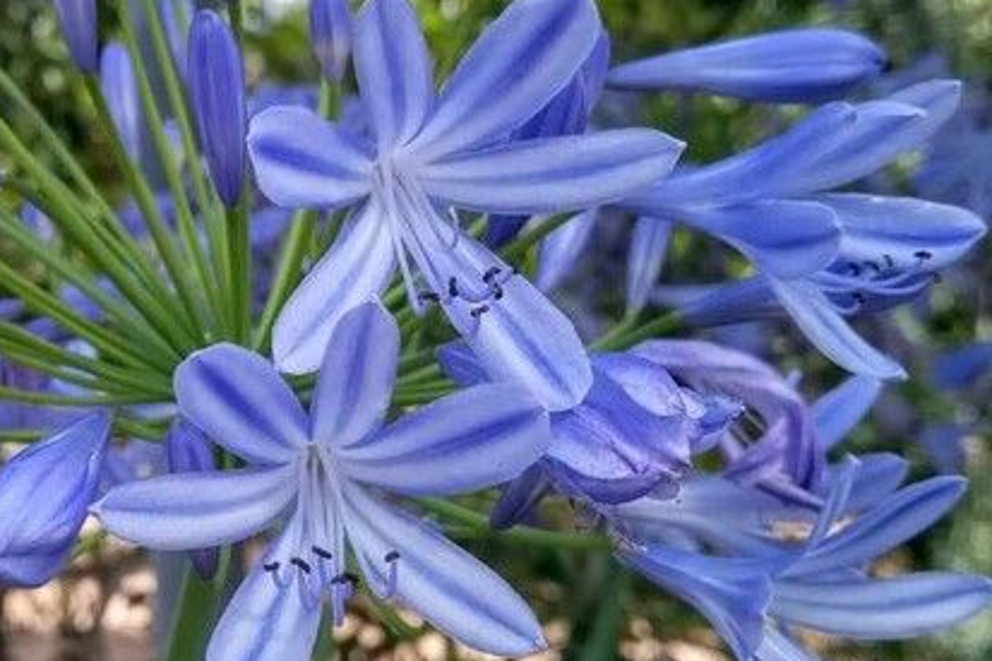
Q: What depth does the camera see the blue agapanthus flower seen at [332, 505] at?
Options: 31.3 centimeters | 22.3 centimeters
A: 31.3 centimeters
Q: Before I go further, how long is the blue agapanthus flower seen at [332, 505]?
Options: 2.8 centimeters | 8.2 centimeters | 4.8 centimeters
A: 4.8 centimeters
